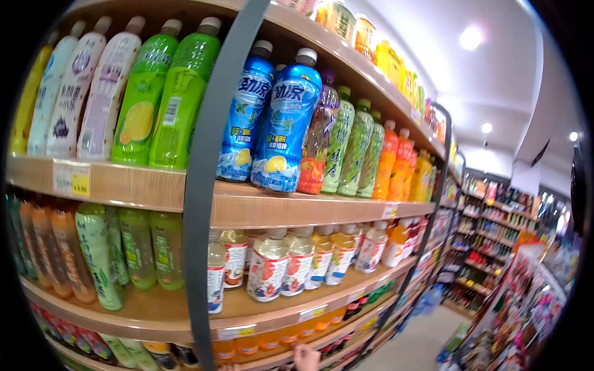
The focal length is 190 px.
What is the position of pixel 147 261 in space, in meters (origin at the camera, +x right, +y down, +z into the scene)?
(-0.270, 0.131, 0.250)

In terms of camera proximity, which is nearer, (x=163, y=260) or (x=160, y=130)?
(x=160, y=130)

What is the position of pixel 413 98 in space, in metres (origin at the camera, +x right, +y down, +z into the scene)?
(0.333, -0.259, 0.421)

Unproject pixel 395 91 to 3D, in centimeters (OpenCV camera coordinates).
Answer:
(20.9, -20.6, 32.2)

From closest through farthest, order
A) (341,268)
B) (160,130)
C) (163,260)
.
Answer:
(160,130) < (163,260) < (341,268)

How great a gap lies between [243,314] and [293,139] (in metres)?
0.32

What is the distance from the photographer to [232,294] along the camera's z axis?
345mm

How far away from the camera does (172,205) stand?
168 millimetres

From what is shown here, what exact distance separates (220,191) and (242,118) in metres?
0.10

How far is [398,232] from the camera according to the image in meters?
0.60

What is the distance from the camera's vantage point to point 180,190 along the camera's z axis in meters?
0.17

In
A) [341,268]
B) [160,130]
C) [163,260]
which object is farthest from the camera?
[341,268]

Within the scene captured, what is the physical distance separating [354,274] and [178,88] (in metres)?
0.64

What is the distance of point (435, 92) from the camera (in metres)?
1.36

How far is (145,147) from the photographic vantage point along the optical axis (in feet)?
0.57

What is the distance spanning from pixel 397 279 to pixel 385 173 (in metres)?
0.71

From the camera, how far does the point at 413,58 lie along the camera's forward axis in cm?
103.0

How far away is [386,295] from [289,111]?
0.91 m

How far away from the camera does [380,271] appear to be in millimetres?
573

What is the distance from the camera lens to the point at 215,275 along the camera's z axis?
0.822ft

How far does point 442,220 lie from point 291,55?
136.2cm

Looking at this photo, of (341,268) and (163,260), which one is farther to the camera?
(341,268)
